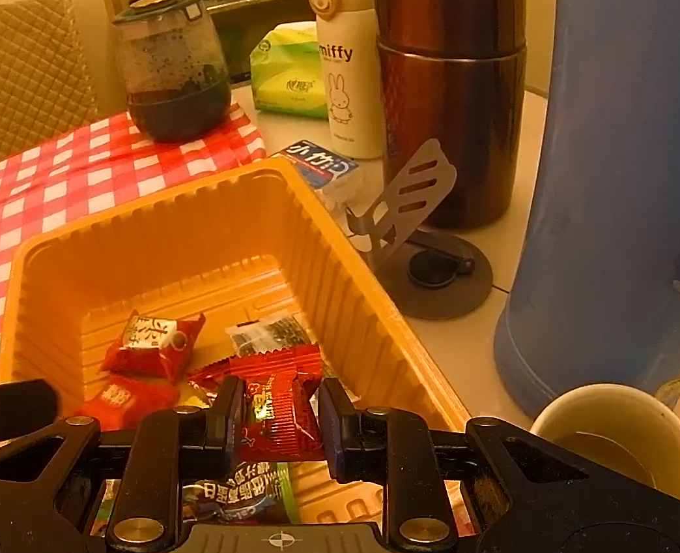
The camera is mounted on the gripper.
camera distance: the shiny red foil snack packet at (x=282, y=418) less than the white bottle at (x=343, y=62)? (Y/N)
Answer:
Y
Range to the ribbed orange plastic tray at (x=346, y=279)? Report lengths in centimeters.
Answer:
25.9 centimeters
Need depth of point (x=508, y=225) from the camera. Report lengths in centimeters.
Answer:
38.0 centimeters
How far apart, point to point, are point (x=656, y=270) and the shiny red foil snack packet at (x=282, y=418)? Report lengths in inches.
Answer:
5.9 inches
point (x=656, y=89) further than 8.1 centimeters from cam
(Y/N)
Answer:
Y
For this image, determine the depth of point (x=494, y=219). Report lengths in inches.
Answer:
14.8 inches
